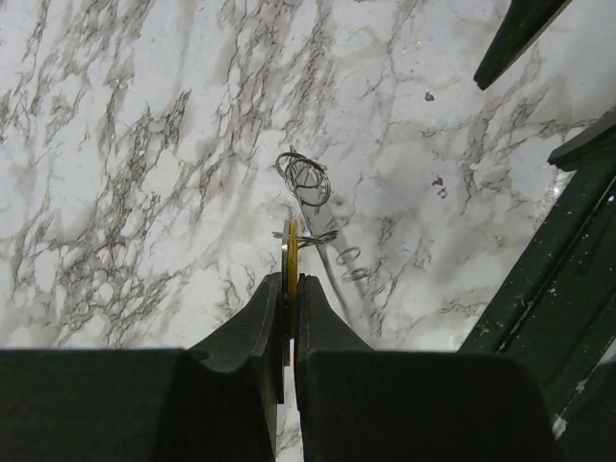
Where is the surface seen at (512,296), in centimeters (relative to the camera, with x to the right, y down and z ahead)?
(17.7, 5.4, 32.9)

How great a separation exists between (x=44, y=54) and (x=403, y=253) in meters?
0.511

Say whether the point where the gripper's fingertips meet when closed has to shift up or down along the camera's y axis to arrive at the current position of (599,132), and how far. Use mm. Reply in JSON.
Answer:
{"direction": "up", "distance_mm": 56}

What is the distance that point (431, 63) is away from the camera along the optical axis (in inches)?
13.63

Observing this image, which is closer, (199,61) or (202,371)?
(202,371)

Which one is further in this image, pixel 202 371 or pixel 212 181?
pixel 212 181

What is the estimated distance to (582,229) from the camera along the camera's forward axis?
315 millimetres

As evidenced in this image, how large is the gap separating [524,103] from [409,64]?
0.351 ft

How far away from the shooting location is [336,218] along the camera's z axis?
0.371m

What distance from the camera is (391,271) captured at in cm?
35.5

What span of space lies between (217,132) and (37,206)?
27.2 cm

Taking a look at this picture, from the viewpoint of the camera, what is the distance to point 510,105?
32.7 centimetres

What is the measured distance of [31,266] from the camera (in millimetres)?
483

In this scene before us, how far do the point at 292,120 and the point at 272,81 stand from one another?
0.048 metres

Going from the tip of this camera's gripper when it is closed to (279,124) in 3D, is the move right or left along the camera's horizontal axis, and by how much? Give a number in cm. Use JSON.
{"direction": "left", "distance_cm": 2.6}

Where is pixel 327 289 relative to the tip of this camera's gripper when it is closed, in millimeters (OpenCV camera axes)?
(23, 34, 224)

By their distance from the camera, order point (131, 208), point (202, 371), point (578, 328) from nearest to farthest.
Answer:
point (202, 371) → point (578, 328) → point (131, 208)

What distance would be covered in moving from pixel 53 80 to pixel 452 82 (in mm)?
480

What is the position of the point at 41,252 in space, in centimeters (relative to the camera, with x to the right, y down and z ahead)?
(-34.5, 2.2, 47.8)

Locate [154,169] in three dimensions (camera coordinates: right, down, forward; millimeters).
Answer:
(-180, -75, 430)

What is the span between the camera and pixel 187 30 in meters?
0.420

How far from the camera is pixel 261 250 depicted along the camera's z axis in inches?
15.46

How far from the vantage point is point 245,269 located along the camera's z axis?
0.398m

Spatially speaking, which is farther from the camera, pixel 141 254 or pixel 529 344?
pixel 141 254

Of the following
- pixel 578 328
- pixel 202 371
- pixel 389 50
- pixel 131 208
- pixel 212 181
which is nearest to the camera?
pixel 202 371

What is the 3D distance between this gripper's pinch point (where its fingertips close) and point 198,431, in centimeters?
10.7

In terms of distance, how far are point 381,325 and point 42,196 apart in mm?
449
